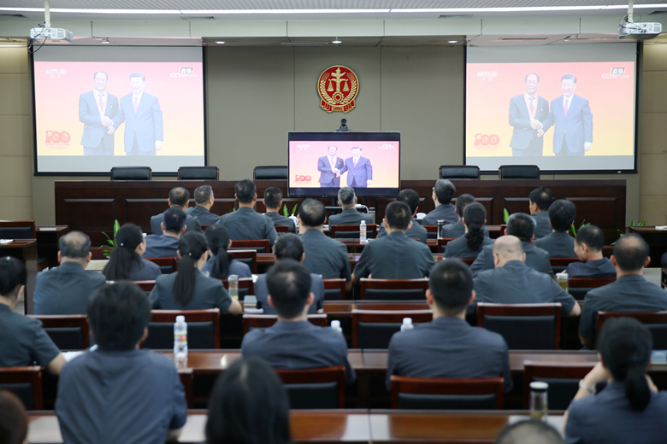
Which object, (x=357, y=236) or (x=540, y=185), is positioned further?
(x=540, y=185)

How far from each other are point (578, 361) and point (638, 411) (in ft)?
2.93

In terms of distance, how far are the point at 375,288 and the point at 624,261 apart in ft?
4.56

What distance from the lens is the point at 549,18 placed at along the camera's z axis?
904 cm

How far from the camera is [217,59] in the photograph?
10.0 meters

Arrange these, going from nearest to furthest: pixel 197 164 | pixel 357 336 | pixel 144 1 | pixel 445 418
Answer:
pixel 445 418, pixel 357 336, pixel 144 1, pixel 197 164

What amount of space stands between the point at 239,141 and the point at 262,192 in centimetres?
200

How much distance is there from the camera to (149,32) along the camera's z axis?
30.1 feet

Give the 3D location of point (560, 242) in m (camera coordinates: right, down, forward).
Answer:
(1.75, 0.16, 4.66)

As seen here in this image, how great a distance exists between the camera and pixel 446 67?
10.0 m

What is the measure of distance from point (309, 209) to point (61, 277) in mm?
1710

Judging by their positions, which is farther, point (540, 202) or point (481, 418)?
point (540, 202)

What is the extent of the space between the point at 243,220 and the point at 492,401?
12.0 feet

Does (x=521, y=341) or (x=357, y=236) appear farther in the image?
(x=357, y=236)

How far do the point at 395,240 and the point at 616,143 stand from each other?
23.7 feet

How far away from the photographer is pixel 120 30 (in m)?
9.12

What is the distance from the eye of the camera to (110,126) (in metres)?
9.80

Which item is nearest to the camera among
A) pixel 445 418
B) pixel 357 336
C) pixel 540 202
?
pixel 445 418

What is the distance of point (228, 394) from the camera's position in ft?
3.58

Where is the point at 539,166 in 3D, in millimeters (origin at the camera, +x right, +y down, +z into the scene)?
(3390, -923, 9961)

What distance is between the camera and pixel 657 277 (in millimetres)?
7598

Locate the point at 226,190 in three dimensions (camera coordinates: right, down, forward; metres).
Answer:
(-1.49, -0.43, 8.40)

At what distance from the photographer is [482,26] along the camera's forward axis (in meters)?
9.01
